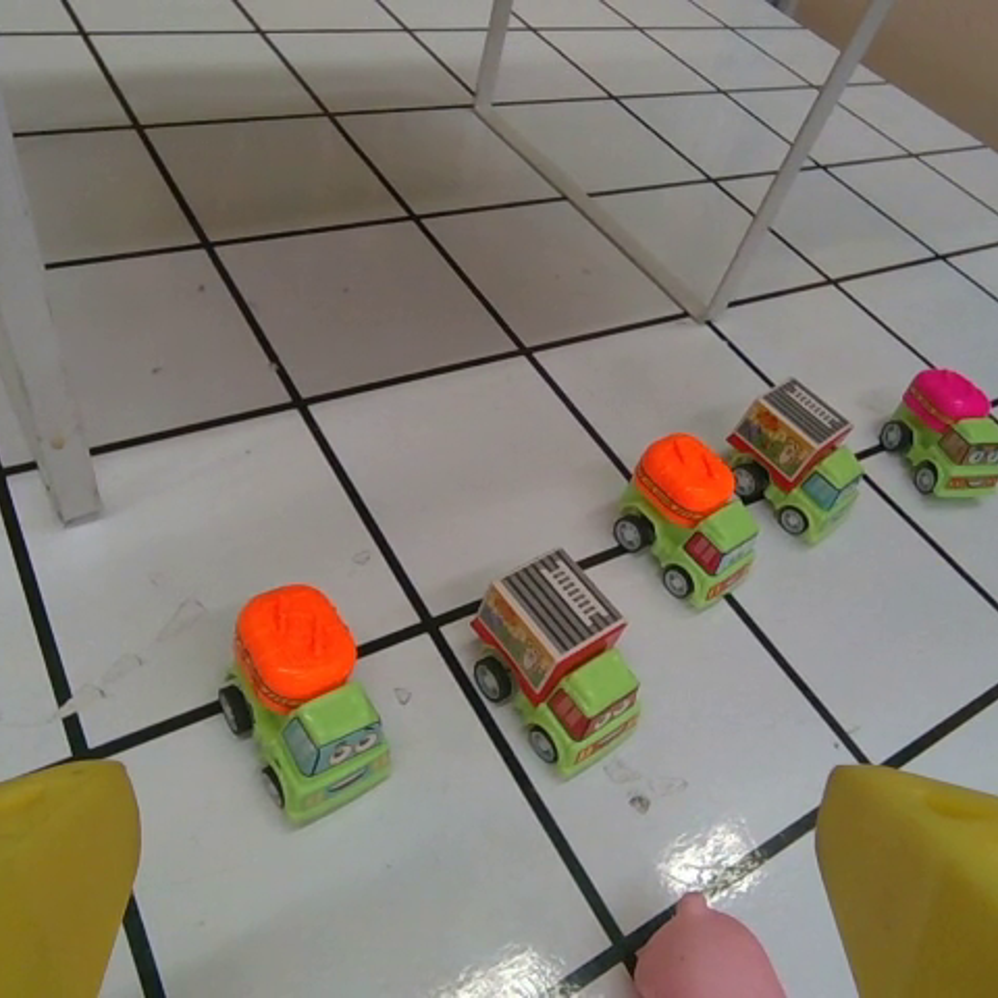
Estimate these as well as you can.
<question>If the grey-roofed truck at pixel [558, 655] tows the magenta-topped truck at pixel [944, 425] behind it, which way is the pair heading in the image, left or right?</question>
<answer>Left</answer>
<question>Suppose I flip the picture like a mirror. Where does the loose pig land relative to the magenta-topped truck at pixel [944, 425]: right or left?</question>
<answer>Right</answer>
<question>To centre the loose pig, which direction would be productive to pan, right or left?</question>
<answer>Right</answer>
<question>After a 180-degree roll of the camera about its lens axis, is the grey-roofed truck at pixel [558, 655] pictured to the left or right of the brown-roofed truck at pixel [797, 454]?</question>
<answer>Right</answer>
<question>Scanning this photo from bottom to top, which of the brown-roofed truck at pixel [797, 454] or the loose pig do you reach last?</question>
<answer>The brown-roofed truck</answer>
